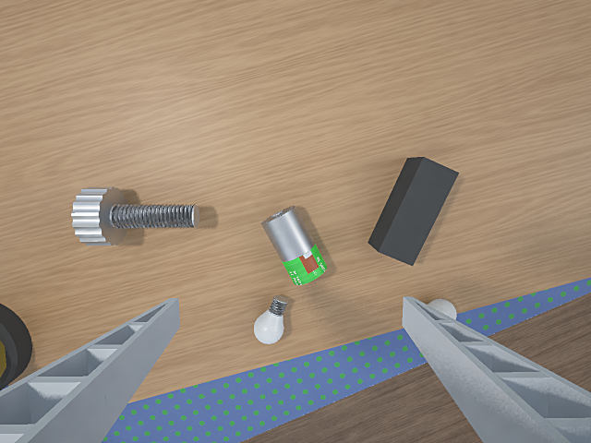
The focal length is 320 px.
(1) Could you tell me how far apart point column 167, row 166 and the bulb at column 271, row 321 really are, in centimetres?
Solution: 16.3 centimetres
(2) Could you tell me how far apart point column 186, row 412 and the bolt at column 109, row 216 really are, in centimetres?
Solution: 21.0 centimetres
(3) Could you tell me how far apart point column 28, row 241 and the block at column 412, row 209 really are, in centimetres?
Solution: 33.5 centimetres
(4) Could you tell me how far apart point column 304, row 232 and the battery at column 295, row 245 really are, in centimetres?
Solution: 1.4 centimetres
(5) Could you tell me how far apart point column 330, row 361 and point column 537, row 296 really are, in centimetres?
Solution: 21.3 centimetres
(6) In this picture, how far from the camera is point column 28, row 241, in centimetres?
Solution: 28.5 centimetres
